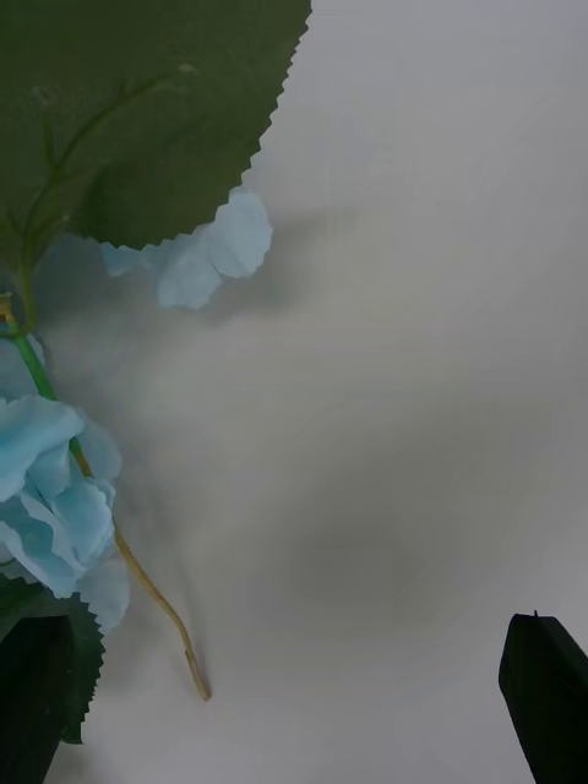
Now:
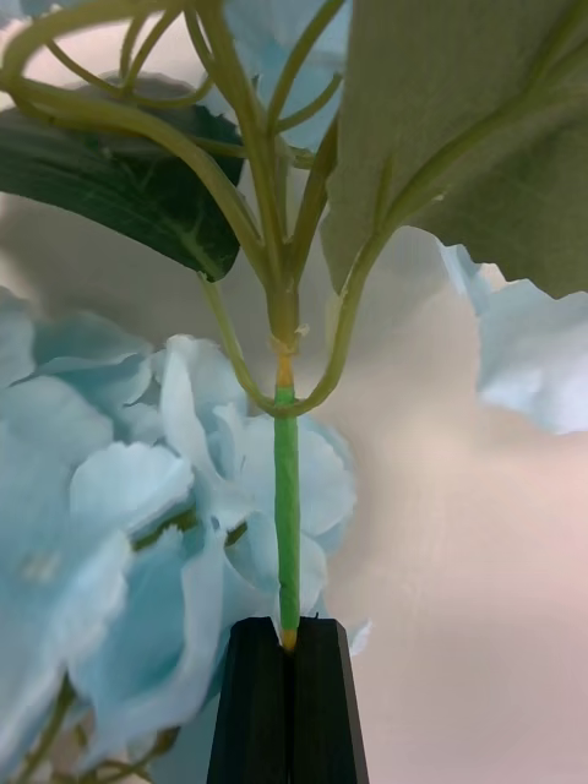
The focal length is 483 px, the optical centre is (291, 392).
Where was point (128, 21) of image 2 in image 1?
out of view
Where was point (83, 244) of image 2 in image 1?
out of view
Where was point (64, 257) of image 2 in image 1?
out of view
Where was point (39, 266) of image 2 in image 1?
out of view
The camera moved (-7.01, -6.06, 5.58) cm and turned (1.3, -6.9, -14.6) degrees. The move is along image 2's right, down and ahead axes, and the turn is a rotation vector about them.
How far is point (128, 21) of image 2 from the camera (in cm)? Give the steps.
In image 1: out of view, so can't triangulate
Estimated depth ≈ 13.3 cm
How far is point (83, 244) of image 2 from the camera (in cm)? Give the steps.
In image 1: out of view, so can't triangulate
Estimated depth ≈ 14.4 cm
